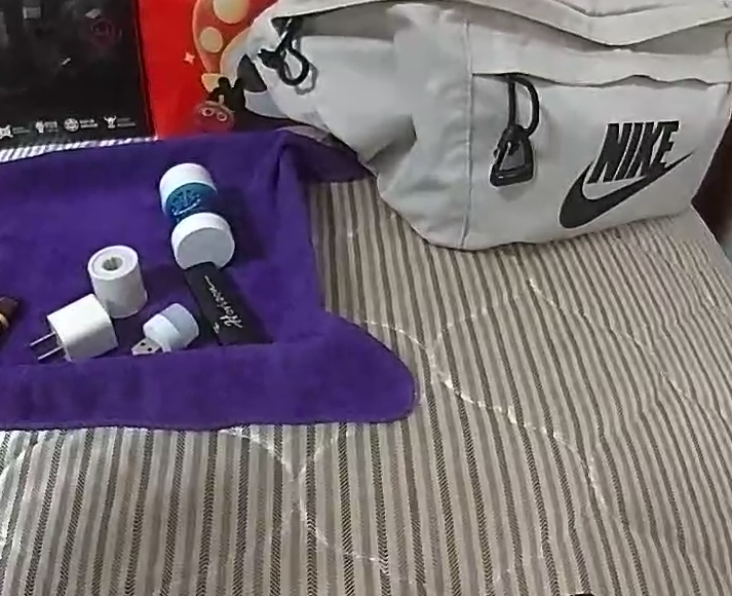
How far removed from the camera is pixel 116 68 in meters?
0.455

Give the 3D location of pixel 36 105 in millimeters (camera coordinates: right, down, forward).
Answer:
(-266, -173, 463)

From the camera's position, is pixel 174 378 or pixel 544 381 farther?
pixel 544 381

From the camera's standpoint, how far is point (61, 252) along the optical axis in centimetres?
38.3

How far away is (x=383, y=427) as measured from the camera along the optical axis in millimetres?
314

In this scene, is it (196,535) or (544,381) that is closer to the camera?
(196,535)

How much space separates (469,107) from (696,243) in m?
0.260

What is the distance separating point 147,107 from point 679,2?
42.9 centimetres

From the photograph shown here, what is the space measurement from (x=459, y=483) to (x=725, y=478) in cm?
16.7

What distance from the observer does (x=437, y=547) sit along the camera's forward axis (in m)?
0.269

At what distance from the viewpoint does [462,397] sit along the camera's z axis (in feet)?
1.107

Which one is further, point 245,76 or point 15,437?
point 245,76

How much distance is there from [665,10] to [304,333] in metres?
0.363

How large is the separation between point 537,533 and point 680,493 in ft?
0.311

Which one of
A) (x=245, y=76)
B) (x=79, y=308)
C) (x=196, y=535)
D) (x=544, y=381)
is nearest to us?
(x=196, y=535)

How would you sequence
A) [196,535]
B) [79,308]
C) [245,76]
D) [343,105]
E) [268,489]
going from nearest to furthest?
[196,535]
[268,489]
[79,308]
[343,105]
[245,76]

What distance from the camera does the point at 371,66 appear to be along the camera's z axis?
0.374 meters

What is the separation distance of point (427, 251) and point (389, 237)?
0.027 meters

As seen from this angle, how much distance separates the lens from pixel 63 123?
48.0 cm

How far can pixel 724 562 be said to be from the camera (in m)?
0.276

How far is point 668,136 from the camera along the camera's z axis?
0.410 m

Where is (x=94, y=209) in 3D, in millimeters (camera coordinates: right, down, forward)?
(-188, -68, 416)

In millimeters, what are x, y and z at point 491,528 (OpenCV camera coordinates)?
(61, 105, 279)
